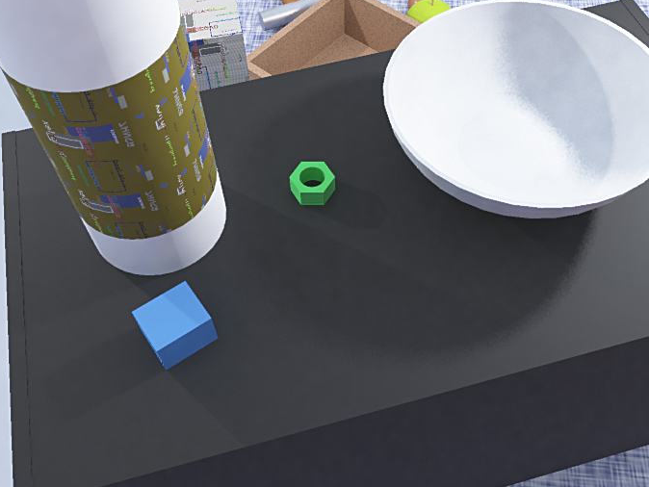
<question>Tell me if the spot at pixel (x=16, y=68) is farther away than the bowl at (x=531, y=107).
1) No
2) Yes</question>
<answer>1</answer>
<question>distance from camera to the block at (x=175, y=324)?
1) 0.753 m
2) 2.844 m
3) 0.388 m
4) 1.464 m</question>
<answer>3</answer>
<question>I want the one farther from the camera, the spot at pixel (x=537, y=146) or the spot at pixel (x=225, y=439).
1) the spot at pixel (x=225, y=439)
2) the spot at pixel (x=537, y=146)</question>
<answer>2</answer>
<question>From where this photo was taken, how far away is the spot at pixel (x=188, y=405)?
1) 0.388 m
2) 0.552 m</question>
<answer>1</answer>
<question>The spot at pixel (x=272, y=440) further away than the spot at pixel (x=540, y=475)?
1) No
2) Yes</question>
<answer>1</answer>
<question>Give me the direct distance from the block at (x=175, y=324) to the bowl at (x=531, y=107).
1) 0.291 m
2) 0.205 m</question>
<answer>1</answer>
<question>What's the 3D distance the spot at pixel (x=188, y=405) to the spot at pixel (x=16, y=68)?
1) 0.195 m
2) 1.533 m
3) 0.388 m
4) 0.771 m</question>
<answer>1</answer>
